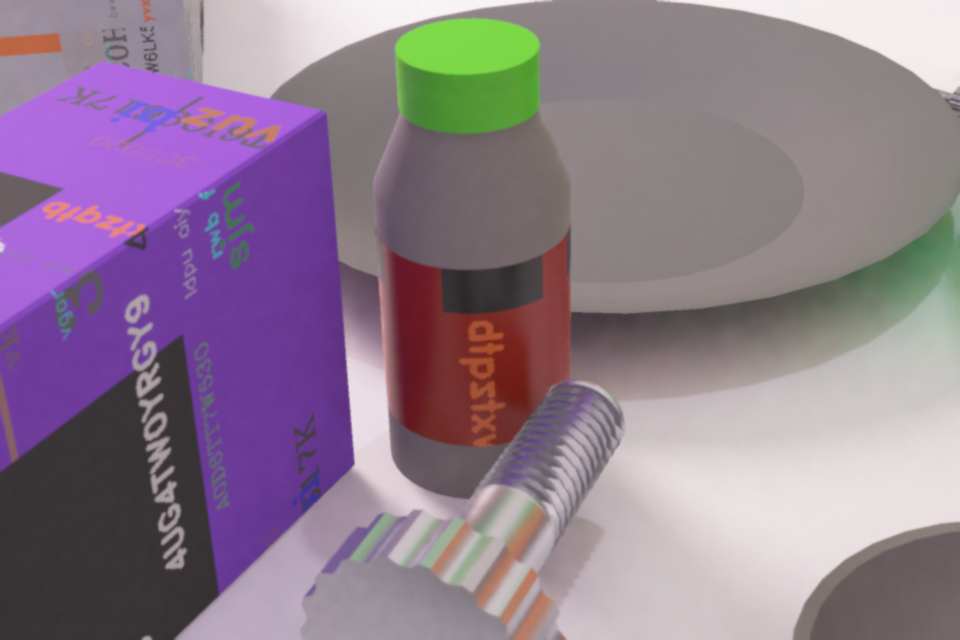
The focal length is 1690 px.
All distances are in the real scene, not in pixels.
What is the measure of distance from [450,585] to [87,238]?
9.0 centimetres

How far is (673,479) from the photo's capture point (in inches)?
15.43

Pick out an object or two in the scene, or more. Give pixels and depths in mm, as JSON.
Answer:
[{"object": "bolt", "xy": [462, 566], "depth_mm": 298}, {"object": "bottle", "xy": [469, 251], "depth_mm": 353}]

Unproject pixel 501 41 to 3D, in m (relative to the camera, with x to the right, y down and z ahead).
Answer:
(0.004, -0.058, 0.354)

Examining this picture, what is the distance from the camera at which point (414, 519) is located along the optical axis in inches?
12.02

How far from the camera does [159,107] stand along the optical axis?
354mm

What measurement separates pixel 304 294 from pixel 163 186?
49mm

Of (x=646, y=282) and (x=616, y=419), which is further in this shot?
(x=646, y=282)

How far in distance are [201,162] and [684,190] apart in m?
0.210

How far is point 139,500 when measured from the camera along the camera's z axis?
32.6 centimetres

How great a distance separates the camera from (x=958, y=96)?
54.4 cm

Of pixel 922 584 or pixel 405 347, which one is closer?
pixel 922 584

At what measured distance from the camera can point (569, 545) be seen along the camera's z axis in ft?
1.222

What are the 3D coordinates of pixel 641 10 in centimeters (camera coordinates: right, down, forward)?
(5.6, -10.7, 58.6)

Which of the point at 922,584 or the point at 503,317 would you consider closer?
the point at 922,584

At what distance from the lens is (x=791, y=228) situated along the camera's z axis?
48.3 centimetres

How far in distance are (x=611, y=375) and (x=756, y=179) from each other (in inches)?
4.37

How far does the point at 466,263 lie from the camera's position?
355 mm
